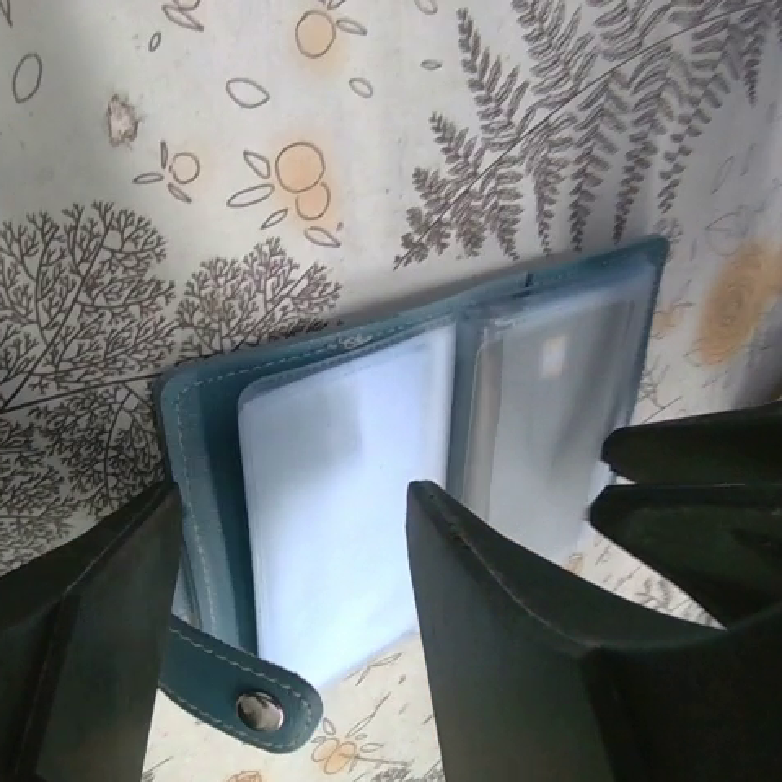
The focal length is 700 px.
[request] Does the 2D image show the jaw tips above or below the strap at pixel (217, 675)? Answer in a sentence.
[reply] The jaw tips appear above the strap at pixel (217, 675) in the 2D image.
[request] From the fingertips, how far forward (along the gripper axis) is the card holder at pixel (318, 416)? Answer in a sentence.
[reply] The along-axis distance from the fingertips to the card holder at pixel (318, 416) works out to 17 millimetres.
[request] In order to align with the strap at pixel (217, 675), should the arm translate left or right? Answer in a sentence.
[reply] Relative to the end effector, the strap at pixel (217, 675) falls on the left.
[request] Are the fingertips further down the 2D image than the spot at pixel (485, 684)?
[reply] No.
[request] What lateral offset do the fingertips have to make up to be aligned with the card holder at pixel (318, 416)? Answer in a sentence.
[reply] The lateral move that lines the hand up with the card holder at pixel (318, 416) is 5 millimetres to the right.
